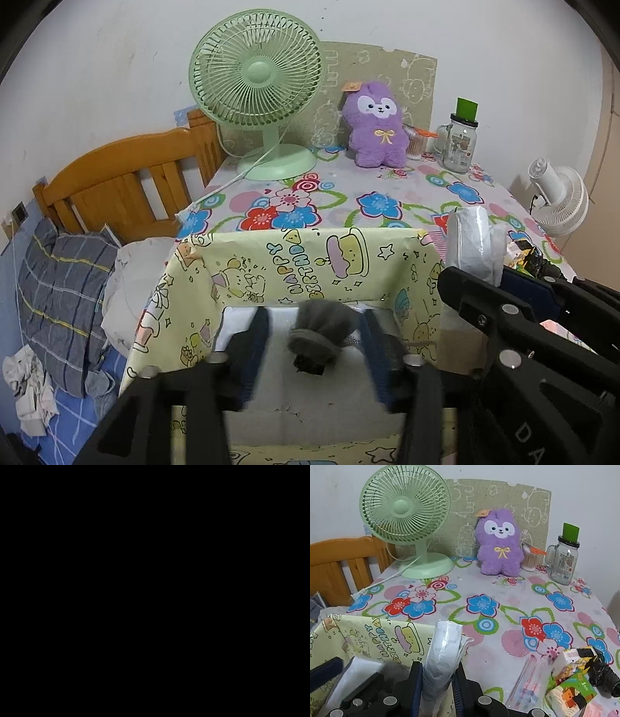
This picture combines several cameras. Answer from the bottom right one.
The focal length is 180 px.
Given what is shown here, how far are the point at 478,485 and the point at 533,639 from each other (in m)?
0.485

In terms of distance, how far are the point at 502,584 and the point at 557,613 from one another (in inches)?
6.59

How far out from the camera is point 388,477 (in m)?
0.307

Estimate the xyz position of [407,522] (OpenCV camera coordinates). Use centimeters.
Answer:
(-12.3, -16.2, 36.6)

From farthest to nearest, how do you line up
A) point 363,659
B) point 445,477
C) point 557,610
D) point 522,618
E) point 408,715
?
point 445,477 > point 557,610 > point 522,618 > point 363,659 > point 408,715

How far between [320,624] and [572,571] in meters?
0.614

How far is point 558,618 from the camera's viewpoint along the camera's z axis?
0.354 metres

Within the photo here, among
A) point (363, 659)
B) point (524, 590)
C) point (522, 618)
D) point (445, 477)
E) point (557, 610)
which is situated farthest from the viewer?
point (445, 477)

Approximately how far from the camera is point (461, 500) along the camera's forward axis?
1.752 feet

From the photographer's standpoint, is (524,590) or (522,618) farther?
(524,590)

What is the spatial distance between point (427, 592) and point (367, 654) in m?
0.232

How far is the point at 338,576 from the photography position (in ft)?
2.200

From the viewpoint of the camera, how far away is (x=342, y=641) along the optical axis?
8.11 inches

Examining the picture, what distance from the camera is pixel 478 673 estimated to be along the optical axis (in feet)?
0.777

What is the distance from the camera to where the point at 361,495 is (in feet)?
1.049

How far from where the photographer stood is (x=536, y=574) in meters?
0.541

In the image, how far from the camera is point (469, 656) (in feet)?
0.868

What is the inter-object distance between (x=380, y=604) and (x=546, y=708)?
39.6 centimetres

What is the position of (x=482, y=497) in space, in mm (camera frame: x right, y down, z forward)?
(68, -313, 524)

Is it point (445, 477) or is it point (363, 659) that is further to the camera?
point (445, 477)

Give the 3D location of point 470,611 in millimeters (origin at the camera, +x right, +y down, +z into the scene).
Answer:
(11, 42, 363)

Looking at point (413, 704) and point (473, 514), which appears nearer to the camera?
point (413, 704)

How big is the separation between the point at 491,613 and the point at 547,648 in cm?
13.5
